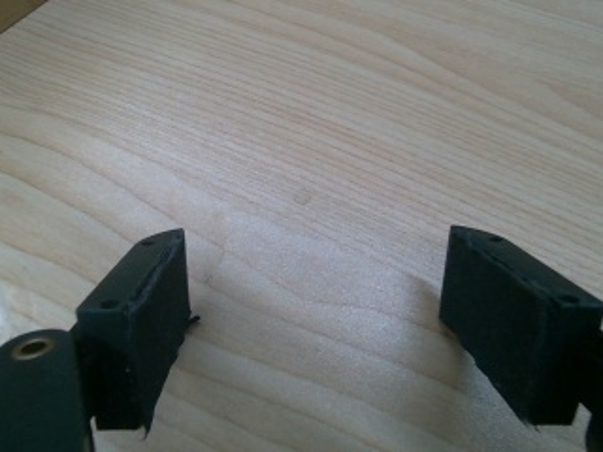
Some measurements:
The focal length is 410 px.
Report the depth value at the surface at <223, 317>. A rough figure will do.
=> Around 0.10 m
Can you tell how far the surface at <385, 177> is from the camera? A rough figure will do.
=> Around 0.13 m
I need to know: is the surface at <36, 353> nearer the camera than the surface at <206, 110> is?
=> Yes
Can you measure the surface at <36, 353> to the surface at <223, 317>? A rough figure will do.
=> Around 0.05 m
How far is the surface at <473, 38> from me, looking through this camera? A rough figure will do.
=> Around 0.16 m
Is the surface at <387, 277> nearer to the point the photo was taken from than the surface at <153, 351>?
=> No
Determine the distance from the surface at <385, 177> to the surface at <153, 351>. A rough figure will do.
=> Around 0.09 m
